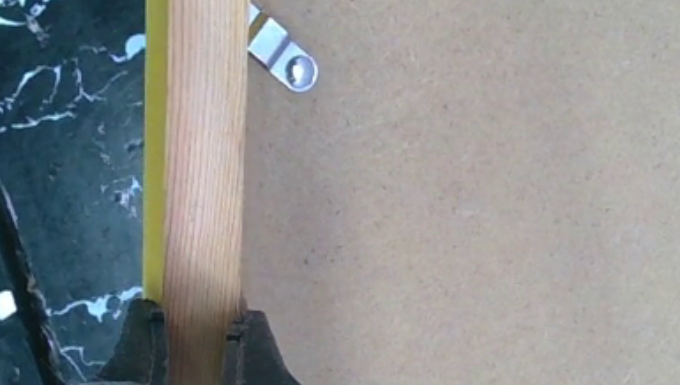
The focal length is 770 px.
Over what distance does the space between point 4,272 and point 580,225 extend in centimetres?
23.3

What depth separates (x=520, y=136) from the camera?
291mm

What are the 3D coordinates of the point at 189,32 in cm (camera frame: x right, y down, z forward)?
(-2.5, -2.7, 12.8)

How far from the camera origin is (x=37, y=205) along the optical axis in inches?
12.03

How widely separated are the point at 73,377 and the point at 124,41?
143 mm

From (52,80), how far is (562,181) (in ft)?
0.657

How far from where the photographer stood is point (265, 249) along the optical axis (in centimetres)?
29.3

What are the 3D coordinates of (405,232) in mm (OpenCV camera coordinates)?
(24, 15, 294)

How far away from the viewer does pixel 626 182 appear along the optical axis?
0.293 m

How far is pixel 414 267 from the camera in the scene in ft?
0.970

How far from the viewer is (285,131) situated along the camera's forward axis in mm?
290

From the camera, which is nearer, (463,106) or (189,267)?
(189,267)

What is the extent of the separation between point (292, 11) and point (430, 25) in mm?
50

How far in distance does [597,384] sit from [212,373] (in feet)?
0.769

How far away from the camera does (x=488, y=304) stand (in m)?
0.297

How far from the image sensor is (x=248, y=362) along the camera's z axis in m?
0.107

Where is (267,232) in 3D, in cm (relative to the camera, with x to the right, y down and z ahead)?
(-2.8, 1.5, 29.2)

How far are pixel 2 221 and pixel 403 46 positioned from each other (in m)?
0.179

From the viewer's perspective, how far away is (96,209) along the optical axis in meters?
0.305

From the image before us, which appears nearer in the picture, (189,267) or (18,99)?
(189,267)
